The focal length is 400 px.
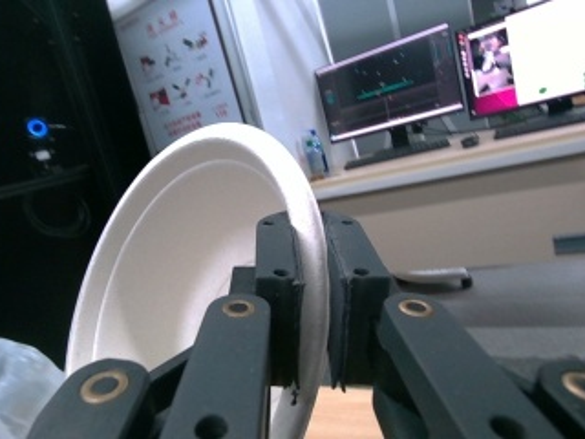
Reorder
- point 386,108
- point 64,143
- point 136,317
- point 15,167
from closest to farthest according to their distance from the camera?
point 136,317, point 15,167, point 64,143, point 386,108

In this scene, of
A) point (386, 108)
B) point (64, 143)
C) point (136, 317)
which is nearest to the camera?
point (136, 317)

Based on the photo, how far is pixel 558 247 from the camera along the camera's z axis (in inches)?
52.80

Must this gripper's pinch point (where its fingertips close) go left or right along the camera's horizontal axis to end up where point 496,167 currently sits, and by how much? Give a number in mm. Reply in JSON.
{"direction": "right", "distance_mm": 659}

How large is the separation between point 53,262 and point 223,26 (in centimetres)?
112.9

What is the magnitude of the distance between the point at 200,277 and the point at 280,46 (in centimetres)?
157.1

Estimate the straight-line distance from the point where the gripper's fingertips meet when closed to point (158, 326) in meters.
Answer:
0.123

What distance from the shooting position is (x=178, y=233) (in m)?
0.201

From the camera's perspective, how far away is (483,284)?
6.532ft

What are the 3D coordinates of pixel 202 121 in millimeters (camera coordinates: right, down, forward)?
(-389, -419, 1683)

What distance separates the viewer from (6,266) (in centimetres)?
134.8

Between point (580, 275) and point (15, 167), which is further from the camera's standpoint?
point (580, 275)

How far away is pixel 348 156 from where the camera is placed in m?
2.099

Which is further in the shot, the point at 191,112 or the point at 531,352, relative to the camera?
the point at 191,112

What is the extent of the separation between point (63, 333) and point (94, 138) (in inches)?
30.81

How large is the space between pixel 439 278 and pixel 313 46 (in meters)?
1.306

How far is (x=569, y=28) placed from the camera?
137.9 centimetres

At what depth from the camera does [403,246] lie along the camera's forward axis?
154.9 centimetres

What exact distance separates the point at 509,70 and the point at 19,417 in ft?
5.688

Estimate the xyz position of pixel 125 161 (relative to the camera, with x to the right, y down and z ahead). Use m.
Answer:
(-0.690, -0.238, 1.600)

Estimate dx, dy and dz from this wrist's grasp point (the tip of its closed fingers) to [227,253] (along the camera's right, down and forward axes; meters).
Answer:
(-0.035, 0.010, 0.084)

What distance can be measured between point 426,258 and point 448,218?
0.590 feet

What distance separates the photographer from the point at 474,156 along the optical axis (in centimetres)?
135.0

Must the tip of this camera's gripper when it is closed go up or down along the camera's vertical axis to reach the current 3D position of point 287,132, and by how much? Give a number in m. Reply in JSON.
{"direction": "up", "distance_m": 0.349}

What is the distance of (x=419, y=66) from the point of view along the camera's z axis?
1644 mm

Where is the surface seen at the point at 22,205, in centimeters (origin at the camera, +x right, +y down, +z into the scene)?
(-100.0, -5.1, 141.3)
